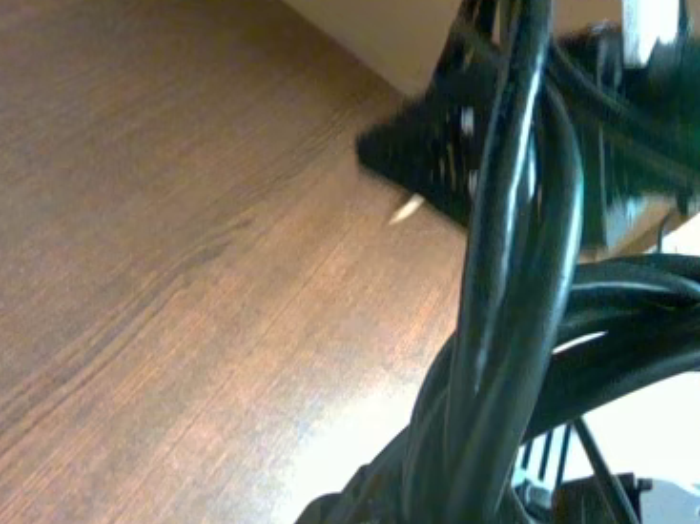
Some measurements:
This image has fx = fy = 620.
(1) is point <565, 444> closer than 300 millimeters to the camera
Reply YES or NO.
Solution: NO.
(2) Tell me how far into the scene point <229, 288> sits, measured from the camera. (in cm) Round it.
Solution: Looks like 55 centimeters.
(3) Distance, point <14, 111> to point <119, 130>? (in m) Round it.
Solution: approx 0.08 meters
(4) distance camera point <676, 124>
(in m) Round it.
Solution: Approximately 0.19 meters.
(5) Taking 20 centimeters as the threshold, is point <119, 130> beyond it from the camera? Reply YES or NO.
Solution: YES.
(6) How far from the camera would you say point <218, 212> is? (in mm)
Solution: 594 millimeters.
